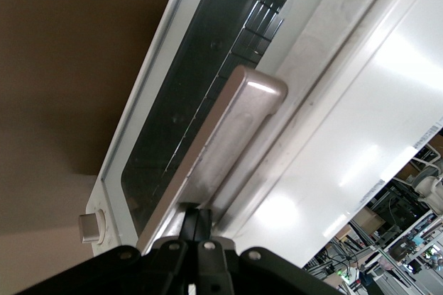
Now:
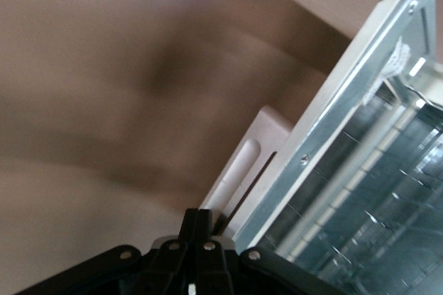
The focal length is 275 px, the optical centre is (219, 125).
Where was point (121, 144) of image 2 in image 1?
out of view
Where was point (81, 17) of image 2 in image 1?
out of view
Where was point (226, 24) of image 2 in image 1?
out of view
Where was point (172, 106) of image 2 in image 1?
out of view
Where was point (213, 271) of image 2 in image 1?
on the gripper
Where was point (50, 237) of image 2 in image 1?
out of view
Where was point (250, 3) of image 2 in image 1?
out of view
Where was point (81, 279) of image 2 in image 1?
on the gripper
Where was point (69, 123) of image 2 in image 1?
out of view
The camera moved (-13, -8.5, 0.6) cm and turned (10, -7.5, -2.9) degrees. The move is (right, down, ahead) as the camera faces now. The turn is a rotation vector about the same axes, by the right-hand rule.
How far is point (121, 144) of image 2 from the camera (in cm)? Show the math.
In image 1: out of view, so can't triangulate
Depth ≈ 19.3 cm
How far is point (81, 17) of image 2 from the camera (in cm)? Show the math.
In image 1: out of view, so can't triangulate
Depth ≈ 14.6 cm
